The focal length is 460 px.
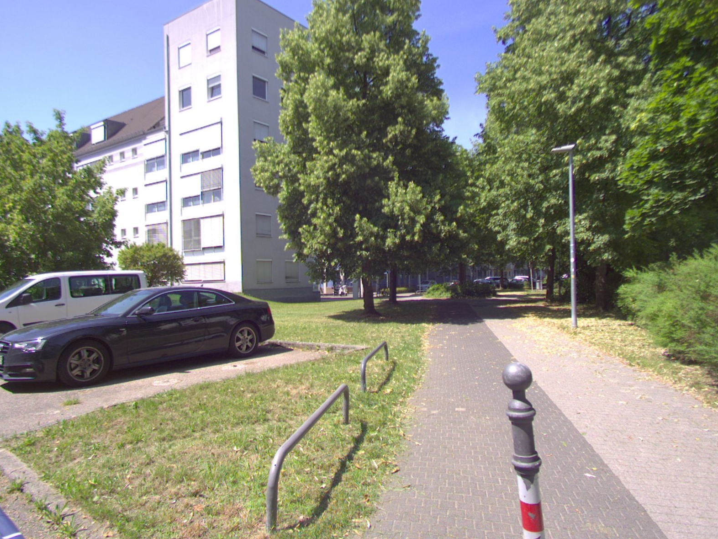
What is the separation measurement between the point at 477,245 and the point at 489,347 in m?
6.17

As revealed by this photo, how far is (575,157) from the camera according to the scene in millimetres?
12452

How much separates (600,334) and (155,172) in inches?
1283

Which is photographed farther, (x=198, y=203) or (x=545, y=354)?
(x=198, y=203)

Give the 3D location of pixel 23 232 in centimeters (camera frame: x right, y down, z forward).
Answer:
(-1301, -141, 1705)

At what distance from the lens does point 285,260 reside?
106ft

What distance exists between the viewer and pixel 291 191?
676 inches

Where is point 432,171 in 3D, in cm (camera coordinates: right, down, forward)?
(266, -346, 1670)

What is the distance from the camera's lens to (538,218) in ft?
46.8

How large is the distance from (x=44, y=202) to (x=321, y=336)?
47.5ft

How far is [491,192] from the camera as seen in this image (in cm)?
1543

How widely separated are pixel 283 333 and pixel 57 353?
6114 millimetres

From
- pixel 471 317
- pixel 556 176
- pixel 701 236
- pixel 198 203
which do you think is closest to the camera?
pixel 556 176

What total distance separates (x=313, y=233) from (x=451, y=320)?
5.35 m

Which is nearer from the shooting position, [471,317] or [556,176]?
[556,176]

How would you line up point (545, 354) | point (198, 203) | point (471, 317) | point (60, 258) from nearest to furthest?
point (545, 354)
point (471, 317)
point (60, 258)
point (198, 203)

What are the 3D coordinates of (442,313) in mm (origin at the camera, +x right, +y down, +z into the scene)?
(3358, 1734, 18679)

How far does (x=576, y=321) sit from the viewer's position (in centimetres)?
1358

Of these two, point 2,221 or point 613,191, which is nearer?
point 613,191

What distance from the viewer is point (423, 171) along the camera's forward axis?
53.2ft

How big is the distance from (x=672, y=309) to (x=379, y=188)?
9226 millimetres

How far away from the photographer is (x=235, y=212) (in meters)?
29.4

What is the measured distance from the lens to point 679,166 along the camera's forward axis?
8614 mm
